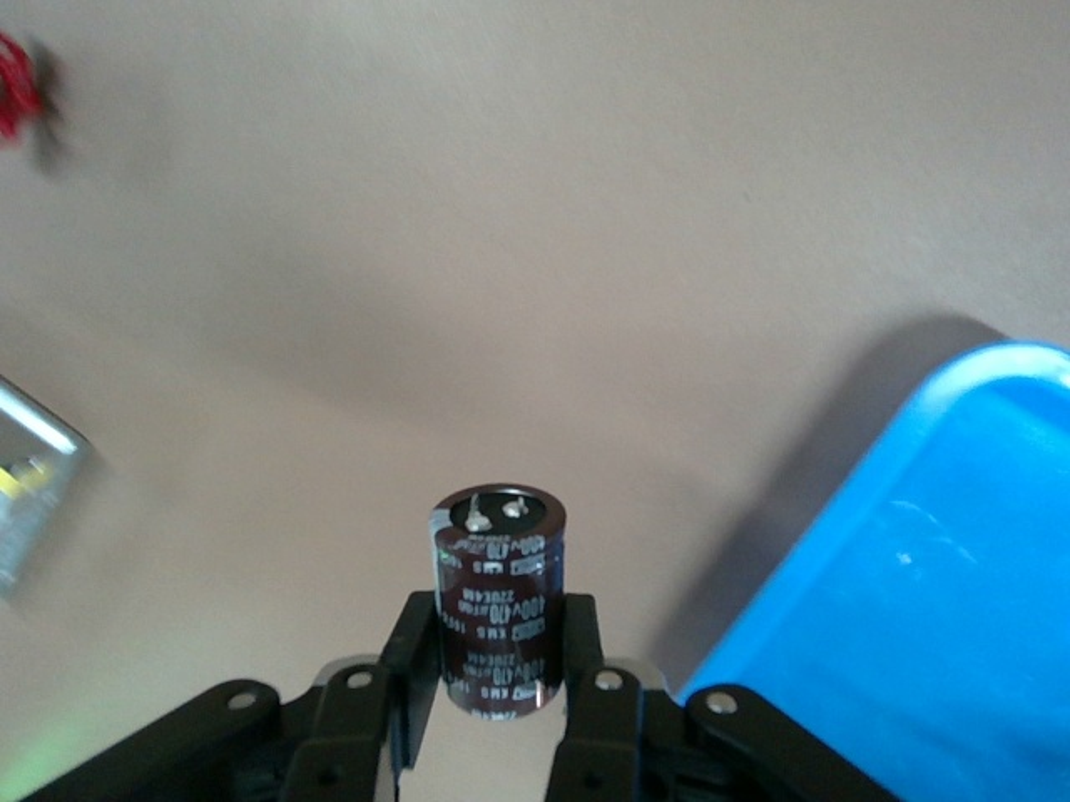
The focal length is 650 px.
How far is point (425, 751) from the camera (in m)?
0.362
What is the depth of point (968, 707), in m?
0.304
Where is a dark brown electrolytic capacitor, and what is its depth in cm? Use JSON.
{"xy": [497, 578], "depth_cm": 13.5}
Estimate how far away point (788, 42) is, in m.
0.234
